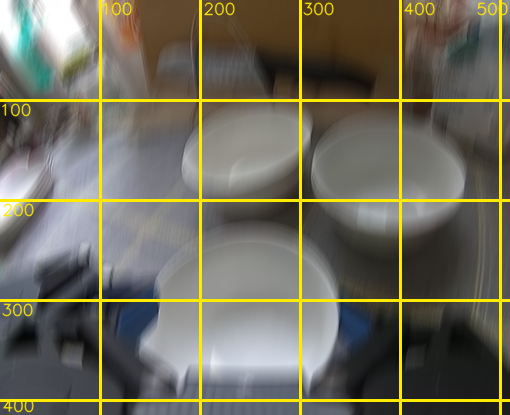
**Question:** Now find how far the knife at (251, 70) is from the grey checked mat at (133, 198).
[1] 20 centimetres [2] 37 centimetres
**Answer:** [1] 20 centimetres

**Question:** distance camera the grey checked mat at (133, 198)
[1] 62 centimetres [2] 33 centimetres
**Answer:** [2] 33 centimetres

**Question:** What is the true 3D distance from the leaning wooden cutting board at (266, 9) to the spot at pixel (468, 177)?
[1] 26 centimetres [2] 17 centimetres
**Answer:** [1] 26 centimetres

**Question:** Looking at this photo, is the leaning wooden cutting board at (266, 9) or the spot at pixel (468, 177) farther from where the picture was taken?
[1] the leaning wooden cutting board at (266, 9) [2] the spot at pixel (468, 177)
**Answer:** [1] the leaning wooden cutting board at (266, 9)

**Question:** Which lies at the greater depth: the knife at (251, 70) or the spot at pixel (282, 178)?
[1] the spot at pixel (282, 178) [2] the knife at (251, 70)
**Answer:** [2] the knife at (251, 70)

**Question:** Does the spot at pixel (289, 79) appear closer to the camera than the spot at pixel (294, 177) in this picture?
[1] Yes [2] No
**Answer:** [2] No

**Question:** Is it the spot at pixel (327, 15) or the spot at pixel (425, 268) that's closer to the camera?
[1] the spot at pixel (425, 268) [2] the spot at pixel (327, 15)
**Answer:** [1] the spot at pixel (425, 268)

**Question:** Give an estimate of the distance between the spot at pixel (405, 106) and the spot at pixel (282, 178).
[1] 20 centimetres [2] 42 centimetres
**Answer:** [1] 20 centimetres

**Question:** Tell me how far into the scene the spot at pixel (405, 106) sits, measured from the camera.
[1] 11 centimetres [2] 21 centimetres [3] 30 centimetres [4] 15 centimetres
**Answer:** [3] 30 centimetres

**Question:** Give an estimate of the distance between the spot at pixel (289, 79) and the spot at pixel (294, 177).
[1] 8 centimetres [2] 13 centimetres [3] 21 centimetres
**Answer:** [2] 13 centimetres

